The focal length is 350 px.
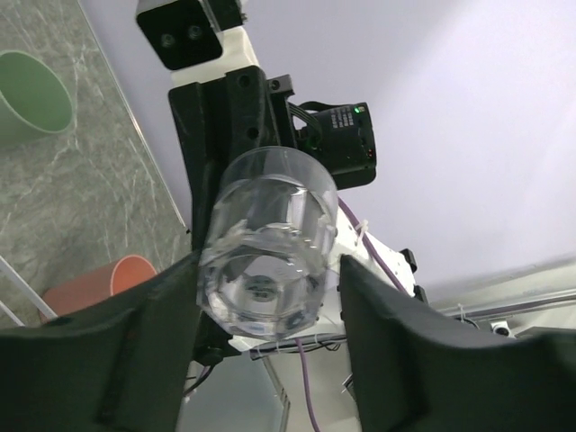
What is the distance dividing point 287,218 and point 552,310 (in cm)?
102.4

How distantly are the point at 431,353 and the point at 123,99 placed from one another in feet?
2.604

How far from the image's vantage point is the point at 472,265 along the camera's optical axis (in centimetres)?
85.7

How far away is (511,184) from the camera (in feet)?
2.526

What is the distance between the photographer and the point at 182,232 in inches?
31.16

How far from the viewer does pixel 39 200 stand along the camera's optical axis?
47.6 centimetres

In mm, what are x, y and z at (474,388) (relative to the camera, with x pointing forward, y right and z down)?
(47, 25, 23)

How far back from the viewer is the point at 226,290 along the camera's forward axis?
0.433 feet

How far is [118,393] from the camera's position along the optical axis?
6.9 centimetres

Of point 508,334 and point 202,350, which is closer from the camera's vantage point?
point 202,350

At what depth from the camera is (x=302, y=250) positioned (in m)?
0.125

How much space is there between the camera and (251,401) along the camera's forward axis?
89.7cm

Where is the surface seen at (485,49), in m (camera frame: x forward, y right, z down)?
(0.668, 0.381, -0.324)

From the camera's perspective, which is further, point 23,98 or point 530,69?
point 530,69

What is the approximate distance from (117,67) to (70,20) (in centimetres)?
12.2

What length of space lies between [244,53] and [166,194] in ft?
1.993

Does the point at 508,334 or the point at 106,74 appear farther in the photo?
the point at 508,334

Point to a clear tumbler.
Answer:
[265,243]
